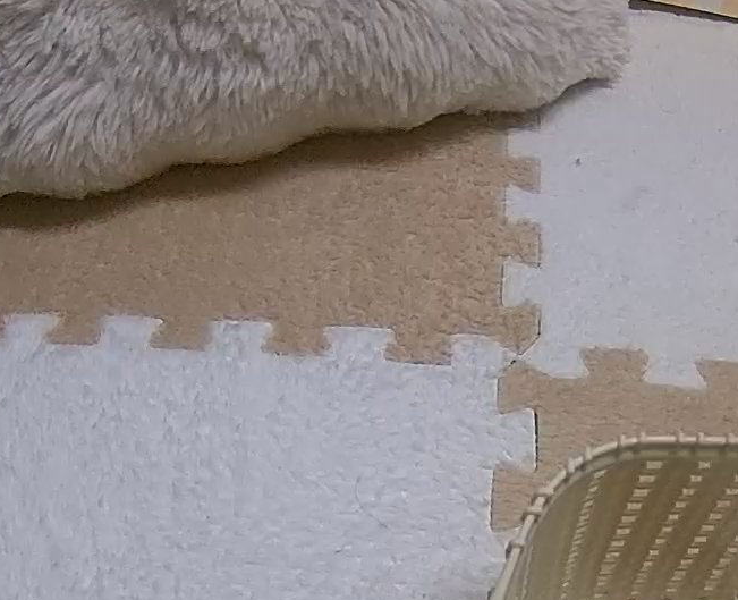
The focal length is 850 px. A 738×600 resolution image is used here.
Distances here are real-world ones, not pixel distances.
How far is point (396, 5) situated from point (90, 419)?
0.199 meters

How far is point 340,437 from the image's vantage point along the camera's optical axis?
0.297 metres

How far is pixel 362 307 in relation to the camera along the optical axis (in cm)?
33.6

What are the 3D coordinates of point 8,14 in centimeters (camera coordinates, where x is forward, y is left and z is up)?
(30.4, 14.3, 12.0)

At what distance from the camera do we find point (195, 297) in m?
0.343

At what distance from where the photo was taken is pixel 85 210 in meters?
0.380

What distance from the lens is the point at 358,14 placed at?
0.329 metres

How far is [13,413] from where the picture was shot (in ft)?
1.015

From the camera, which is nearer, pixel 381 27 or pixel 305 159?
pixel 381 27

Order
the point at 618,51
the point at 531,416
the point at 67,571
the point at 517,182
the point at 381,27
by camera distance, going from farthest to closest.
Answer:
the point at 618,51, the point at 517,182, the point at 381,27, the point at 531,416, the point at 67,571

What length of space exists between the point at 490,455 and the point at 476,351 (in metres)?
0.046

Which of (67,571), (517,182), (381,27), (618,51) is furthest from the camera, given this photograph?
(618,51)

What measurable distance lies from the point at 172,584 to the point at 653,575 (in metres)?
0.153

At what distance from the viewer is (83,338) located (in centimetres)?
33.1

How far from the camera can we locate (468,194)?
0.379 metres

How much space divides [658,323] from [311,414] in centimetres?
14.3

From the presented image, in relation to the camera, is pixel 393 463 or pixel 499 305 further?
pixel 499 305

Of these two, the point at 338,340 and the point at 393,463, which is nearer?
the point at 393,463

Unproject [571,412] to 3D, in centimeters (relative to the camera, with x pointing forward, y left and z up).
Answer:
(30.2, -7.4, -4.0)

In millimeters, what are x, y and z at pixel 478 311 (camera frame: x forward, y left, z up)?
(334, -43, -4)

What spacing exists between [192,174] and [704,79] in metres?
0.280

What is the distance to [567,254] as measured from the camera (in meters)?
0.354

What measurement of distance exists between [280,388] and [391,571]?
8.3 cm
